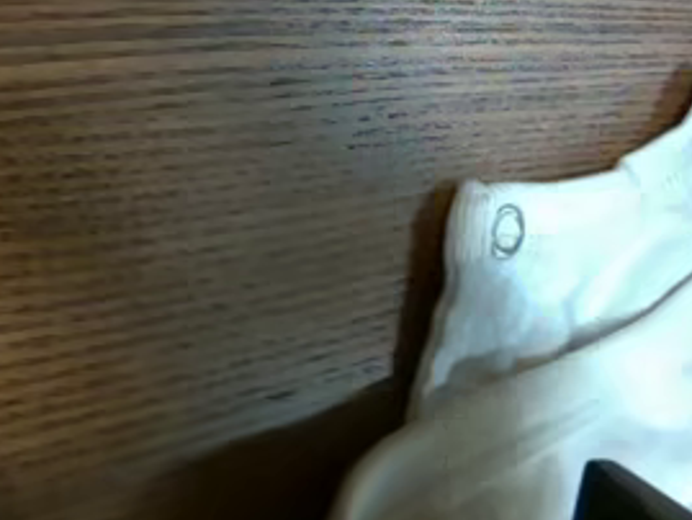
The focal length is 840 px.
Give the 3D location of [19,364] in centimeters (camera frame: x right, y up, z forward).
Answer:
(-4.0, -1.3, 10.0)

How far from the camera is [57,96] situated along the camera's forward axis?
98 millimetres

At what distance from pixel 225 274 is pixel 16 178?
0.107 feet

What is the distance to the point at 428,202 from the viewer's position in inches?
5.53

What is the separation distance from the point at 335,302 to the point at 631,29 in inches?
3.42

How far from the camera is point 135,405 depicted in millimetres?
112

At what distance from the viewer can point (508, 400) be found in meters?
0.148

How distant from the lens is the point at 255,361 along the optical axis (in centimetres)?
12.4

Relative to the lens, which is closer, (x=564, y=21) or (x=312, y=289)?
(x=312, y=289)

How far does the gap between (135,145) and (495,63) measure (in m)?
0.069

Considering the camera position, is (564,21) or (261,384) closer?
(261,384)

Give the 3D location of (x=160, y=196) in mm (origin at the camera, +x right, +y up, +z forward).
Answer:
(-25, 8, 109)

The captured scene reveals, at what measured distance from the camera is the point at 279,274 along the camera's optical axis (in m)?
0.124

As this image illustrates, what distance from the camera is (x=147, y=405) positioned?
113 mm

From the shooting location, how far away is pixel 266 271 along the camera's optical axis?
0.122 meters

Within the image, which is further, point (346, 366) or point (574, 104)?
point (574, 104)

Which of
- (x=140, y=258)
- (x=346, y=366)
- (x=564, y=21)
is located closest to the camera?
(x=140, y=258)

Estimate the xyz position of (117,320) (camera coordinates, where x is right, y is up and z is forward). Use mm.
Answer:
(-30, -8, 108)

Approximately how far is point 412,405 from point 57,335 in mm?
64

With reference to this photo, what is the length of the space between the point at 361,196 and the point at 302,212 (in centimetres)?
1.1

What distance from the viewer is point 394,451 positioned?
5.12 inches

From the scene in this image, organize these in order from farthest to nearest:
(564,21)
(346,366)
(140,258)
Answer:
(564,21) → (346,366) → (140,258)

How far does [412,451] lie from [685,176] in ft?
0.301
